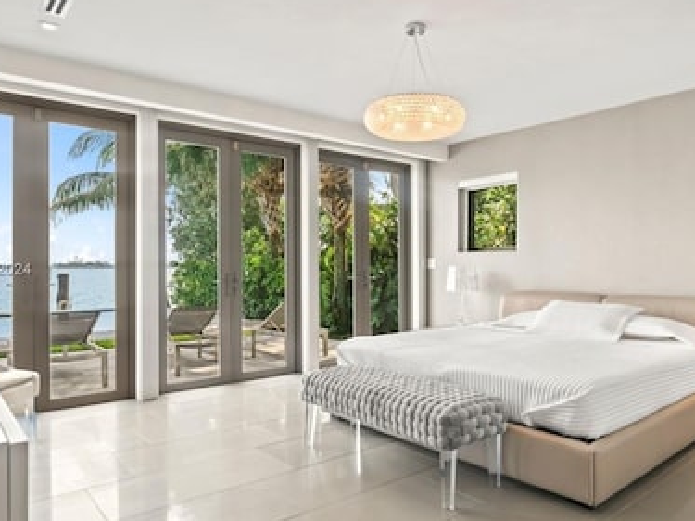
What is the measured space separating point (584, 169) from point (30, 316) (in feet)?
17.0

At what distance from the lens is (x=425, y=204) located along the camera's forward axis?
7.11m

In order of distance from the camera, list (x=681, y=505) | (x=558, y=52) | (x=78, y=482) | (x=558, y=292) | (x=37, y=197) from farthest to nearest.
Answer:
(x=558, y=292), (x=37, y=197), (x=558, y=52), (x=78, y=482), (x=681, y=505)

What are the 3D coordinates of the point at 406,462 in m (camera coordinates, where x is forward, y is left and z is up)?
(3.25, -0.37, -1.24)

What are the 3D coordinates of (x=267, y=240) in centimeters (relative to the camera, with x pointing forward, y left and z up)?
(585, 83, 21)

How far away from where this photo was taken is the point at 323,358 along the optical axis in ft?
19.8

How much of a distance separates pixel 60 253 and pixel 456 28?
358cm

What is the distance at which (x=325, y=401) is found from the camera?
3398 mm

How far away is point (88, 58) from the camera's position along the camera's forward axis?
420 cm

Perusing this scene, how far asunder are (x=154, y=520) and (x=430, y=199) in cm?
535

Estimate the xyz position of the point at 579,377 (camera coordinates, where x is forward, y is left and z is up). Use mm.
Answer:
(2811, -1261, -633)

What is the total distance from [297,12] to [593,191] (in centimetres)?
349

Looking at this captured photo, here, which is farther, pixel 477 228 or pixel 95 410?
pixel 477 228

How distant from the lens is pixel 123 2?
3.27m

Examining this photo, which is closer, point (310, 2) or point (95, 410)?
point (310, 2)

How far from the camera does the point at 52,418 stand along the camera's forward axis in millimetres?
4354

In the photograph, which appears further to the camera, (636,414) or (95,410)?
(95,410)

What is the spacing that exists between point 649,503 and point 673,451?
0.61 m

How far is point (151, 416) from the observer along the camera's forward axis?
14.2ft

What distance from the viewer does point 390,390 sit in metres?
3.00

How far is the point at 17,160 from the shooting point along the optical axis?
4.49 meters

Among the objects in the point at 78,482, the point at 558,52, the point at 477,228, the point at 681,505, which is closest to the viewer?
the point at 681,505

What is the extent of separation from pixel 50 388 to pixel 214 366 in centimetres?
140
